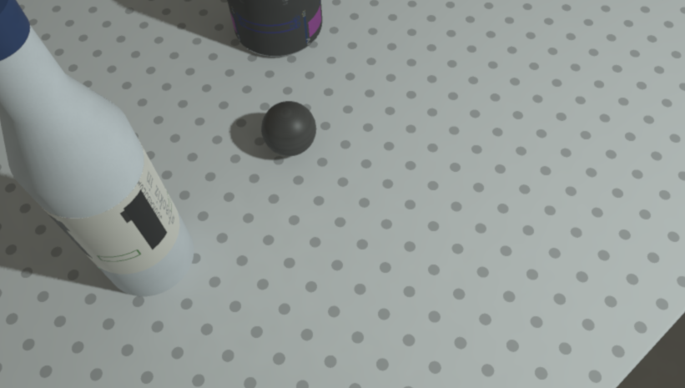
<question>Camera-to-surface at (137,128) range in centimetres? Number only.</question>
<answer>48.4</answer>
<question>Depth reading at the ball near (289,128) in centimetres? Number only.</question>
<answer>43.7</answer>
<question>When you look at this photo, can you tell me which of the two, the bottle near (81,159) or the surface at (157,289), is positioned farther away from the camera that took it?</question>
<answer>surface at (157,289)</answer>
<question>I'd like the distance from the camera to the surface at (161,168). I need it in centimetres. Number only.</question>
<answer>46.6</answer>
<question>Range to the surface at (497,344) in centimetres? Number only.</question>
<answer>39.7</answer>
<question>Report the point-to-point distance between the ball near (289,128) and the bottle near (81,159). I need it in centimetres. Number only.</question>
<answer>17.2</answer>
<question>Could you estimate how far the surface at (294,117) is from the camera in centimetres? Number only.</question>
<answer>43.8</answer>
